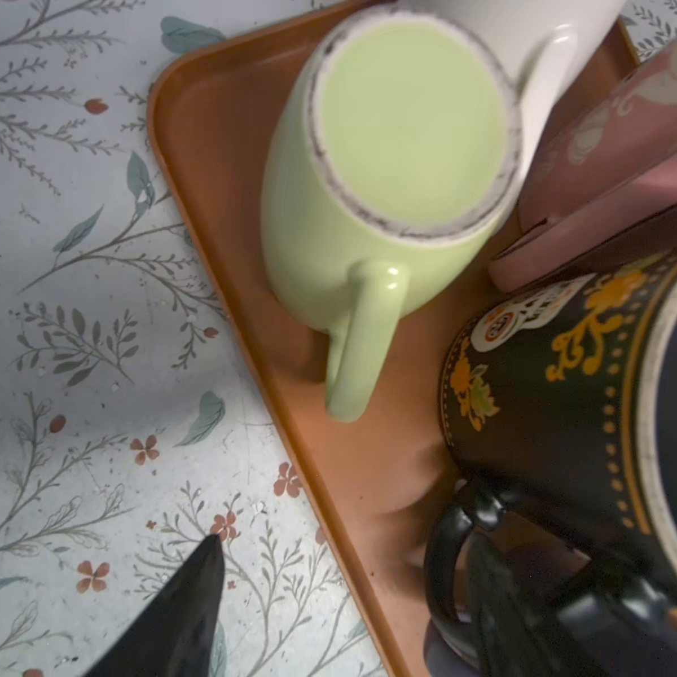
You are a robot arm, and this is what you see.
(1) From the spot where the gripper fingertips meet, where is the green handle? I want three numbers in meters, along the camera axes x forward, y right, z down.
Solution: (0.012, 0.005, -0.050)
(2) The light green mug's position minus the fingertip position, in camera axes x forward, y right, z down, units of meters: what is it?
Solution: (-0.002, 0.013, -0.088)
